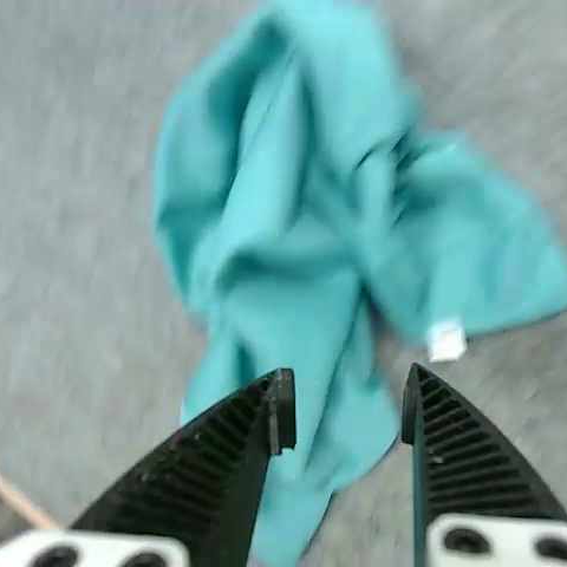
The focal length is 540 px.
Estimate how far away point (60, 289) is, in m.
0.305
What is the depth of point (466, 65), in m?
0.244
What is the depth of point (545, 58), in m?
0.240
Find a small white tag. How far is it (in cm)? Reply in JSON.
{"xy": [447, 341], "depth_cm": 25.0}
